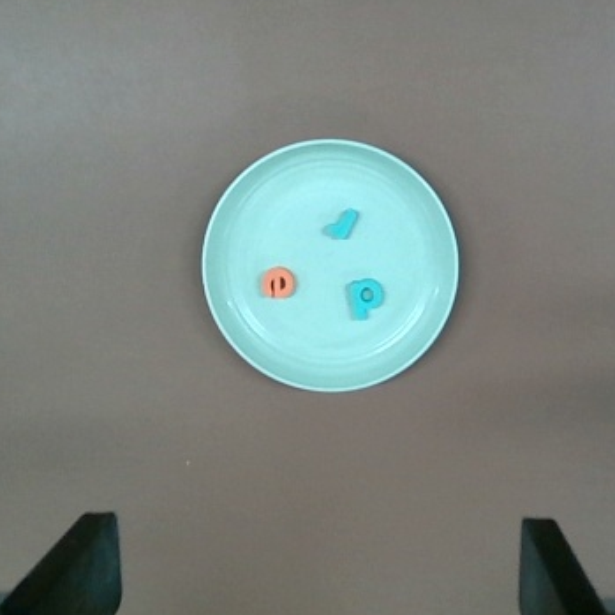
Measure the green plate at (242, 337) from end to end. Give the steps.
Actual size ≈ 20.0 cm
Opposite edges: (201, 266), (460, 266)
Apparent size = 460 - 201 = 259 px
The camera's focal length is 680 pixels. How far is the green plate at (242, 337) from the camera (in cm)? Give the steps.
Depth = focal length × actual size / apparent size = 680 × 20.0 / 259 = 52.5 cm
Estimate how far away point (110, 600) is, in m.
0.144
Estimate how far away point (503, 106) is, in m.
0.532
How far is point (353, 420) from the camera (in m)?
0.578
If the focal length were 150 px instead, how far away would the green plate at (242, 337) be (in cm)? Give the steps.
Depth = focal length × actual size / apparent size = 150 × 20.0 / 259 = 11.6 cm
